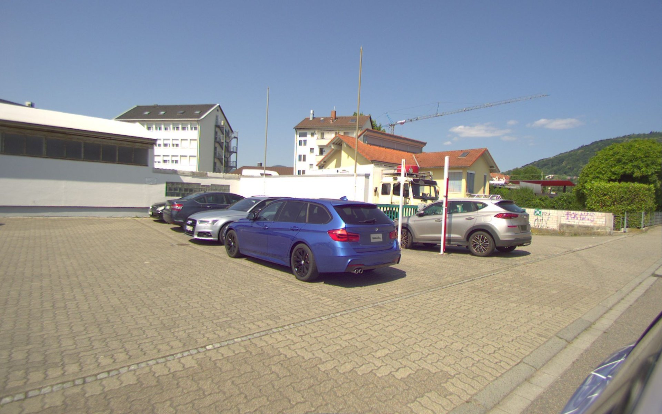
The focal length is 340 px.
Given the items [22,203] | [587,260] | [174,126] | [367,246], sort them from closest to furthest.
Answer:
[367,246] < [587,260] < [22,203] < [174,126]

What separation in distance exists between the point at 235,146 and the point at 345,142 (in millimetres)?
43649

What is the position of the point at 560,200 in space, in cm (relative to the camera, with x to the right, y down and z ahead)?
(2578, -21, 3770)

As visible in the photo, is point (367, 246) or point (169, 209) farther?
point (169, 209)

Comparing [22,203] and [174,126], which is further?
[174,126]

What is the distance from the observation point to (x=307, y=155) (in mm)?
62196

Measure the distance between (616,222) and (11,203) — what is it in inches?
1088

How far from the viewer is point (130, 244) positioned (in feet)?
30.1

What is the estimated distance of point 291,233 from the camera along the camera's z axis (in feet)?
20.4

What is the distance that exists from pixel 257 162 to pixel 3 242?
6329cm

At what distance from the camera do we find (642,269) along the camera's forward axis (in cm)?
826

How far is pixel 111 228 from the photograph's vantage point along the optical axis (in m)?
11.7

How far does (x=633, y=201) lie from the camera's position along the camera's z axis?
67.0 ft

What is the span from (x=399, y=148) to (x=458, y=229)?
35.5 m

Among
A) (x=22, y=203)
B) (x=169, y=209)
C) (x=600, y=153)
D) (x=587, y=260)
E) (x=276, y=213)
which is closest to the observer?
(x=276, y=213)

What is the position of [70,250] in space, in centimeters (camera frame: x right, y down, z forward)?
(-591, 105, 789)

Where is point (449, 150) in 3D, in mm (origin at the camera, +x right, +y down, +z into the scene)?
(15161, -6261, 42122)

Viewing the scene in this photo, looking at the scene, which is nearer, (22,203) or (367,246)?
(367,246)

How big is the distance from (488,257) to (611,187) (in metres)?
18.4

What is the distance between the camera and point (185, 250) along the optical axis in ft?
28.3

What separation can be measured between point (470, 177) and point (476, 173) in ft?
4.62

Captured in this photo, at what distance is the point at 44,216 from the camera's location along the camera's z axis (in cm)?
1380

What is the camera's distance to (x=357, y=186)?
1209cm
